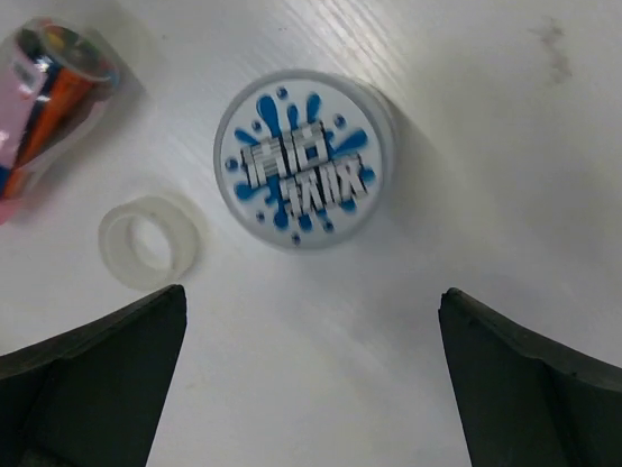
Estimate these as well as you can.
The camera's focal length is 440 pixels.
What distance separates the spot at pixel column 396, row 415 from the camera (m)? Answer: It's about 0.258 m away.
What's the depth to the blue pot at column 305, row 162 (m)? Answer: 0.150 m.
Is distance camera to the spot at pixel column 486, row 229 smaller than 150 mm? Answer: Nope
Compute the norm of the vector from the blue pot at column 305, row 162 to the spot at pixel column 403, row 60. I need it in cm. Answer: It's about 8.4 cm.
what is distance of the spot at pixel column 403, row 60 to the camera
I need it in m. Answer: Roughly 0.198 m from the viewpoint.
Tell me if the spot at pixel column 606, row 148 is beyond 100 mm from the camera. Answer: Yep
